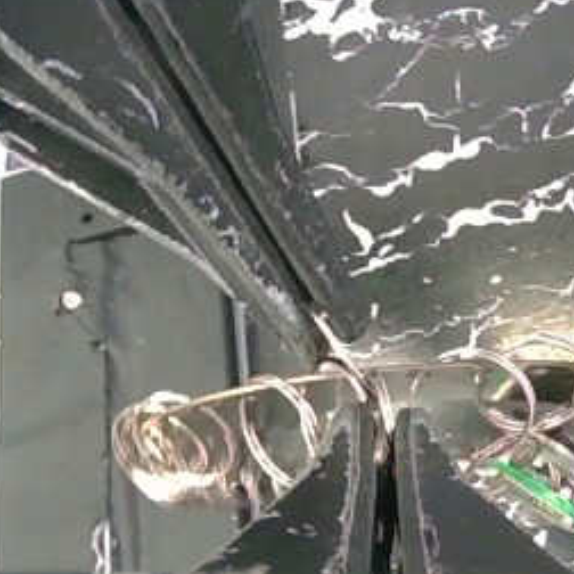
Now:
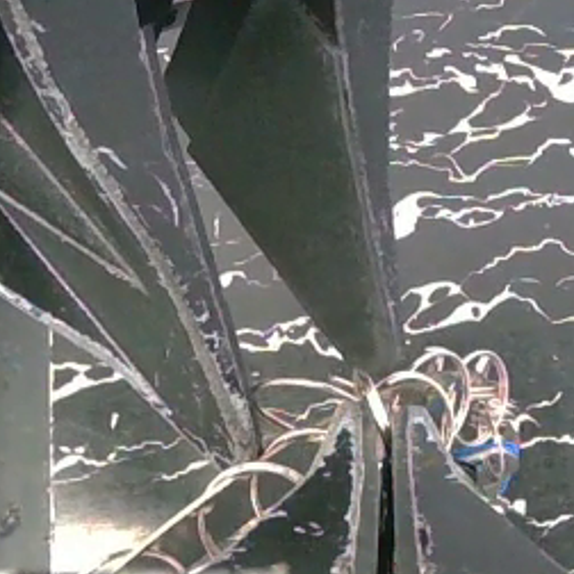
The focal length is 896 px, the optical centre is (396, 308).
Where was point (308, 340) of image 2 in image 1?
[567, 205]
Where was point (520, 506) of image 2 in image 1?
out of view
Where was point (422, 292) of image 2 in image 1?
out of view
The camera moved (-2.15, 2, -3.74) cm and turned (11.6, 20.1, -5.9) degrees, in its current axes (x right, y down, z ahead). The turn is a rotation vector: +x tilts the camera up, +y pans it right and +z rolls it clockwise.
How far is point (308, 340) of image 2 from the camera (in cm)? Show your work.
Same point in image 1: (567, 205)
Lens distortion: small
With the camera's turn undone = (567, 205) rotated by (-11.6, -20.1, 5.9) degrees = (249, 390)
Parallax in x = 249 - 308 = -59 px
Pixels from centre = 249 - 396 = -147 px
Depth = (focal length * move right - pixels from centre * move ahead) / parallax = (896 * (-2.15) - (-147) * (-3.74)) / (-59) = (-1926.4 - 549.78) / (-59) = -2476.18 / (-59) = 42.0 cm
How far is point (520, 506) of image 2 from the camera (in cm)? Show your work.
Same point in image 1: out of view, so can't triangulate
Depth ~ 38.7 cm
